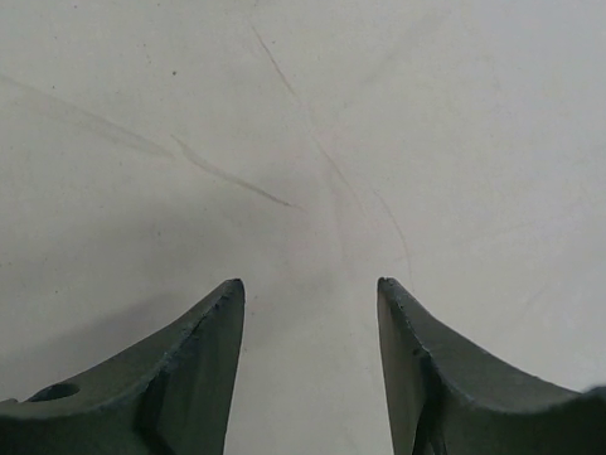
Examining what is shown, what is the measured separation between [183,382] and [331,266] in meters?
0.14

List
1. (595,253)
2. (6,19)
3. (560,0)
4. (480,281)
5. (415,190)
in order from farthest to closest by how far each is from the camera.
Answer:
(595,253)
(560,0)
(480,281)
(415,190)
(6,19)

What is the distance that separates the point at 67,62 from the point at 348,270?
0.14 m

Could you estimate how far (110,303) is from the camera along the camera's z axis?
18.7cm

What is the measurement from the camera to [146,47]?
0.19 meters

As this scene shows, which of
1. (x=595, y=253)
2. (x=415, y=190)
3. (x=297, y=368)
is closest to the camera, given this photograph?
(x=297, y=368)

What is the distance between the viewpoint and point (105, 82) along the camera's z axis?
18.3cm

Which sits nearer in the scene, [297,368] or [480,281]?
[297,368]

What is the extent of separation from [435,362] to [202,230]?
136 mm

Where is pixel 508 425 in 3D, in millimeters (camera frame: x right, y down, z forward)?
(19, 18, 44)

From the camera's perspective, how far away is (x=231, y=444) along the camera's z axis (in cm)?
20.9

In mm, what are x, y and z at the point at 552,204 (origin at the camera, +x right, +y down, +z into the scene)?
(160, -14, 303)

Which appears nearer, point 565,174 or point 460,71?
point 460,71

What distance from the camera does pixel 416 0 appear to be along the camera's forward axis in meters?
0.25

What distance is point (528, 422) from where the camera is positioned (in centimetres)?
4.3

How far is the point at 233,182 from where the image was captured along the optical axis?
0.678 feet

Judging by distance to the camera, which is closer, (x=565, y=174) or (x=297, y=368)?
(x=297, y=368)

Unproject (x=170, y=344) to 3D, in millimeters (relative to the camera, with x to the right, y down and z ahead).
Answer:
(-25, 22, 97)

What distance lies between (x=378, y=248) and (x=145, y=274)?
0.11m

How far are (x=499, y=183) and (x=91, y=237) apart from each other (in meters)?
0.22

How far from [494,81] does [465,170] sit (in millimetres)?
59

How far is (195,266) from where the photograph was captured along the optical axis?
201 mm

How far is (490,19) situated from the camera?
0.27 meters
